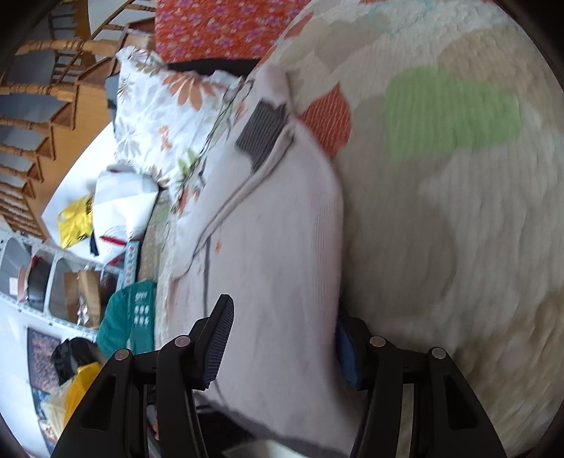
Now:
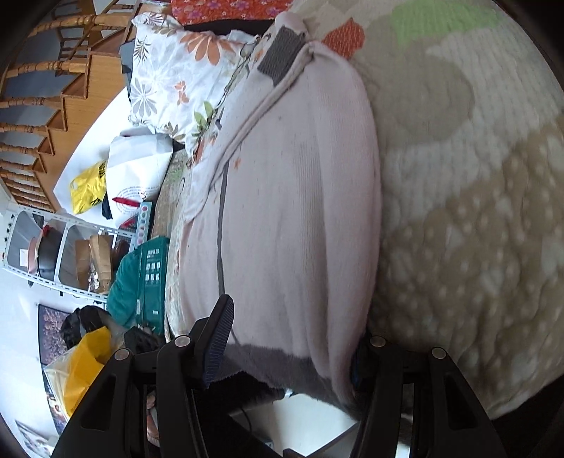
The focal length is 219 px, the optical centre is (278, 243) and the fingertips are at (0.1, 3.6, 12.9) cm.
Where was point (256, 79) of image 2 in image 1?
[235, 153]
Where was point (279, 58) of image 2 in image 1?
[258, 138]
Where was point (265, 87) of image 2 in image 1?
[244, 167]
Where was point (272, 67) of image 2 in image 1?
[251, 145]
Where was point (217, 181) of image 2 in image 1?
[200, 250]
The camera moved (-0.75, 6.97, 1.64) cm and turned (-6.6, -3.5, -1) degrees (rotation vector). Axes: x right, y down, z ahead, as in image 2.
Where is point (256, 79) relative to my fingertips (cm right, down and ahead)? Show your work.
Same point in image 1: (235, 153)
Lens distortion: too large to triangulate
Depth: about 22.0 cm
Right of the camera: about -2.8 cm
Down from the camera: about -20.9 cm
Offset = (right, down, depth) - fingertips = (-2.8, -20.9, 22.0) - (0.1, 3.6, 12.9) = (-2.9, -24.5, 9.1) cm
Is that point where the fingertips would close? no
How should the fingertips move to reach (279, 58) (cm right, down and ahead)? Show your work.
Same point in image 1: (258, 138)
Lens distortion: too large to triangulate
Depth: about 17.2 cm
Right of the camera: about 0.1 cm
Down from the camera: about -19.9 cm
Offset = (right, down, depth) - fingertips = (0.1, -19.9, 17.2) - (0.1, 3.6, 12.9) = (0.0, -23.5, 4.3) cm
Is that point where the fingertips would close? no
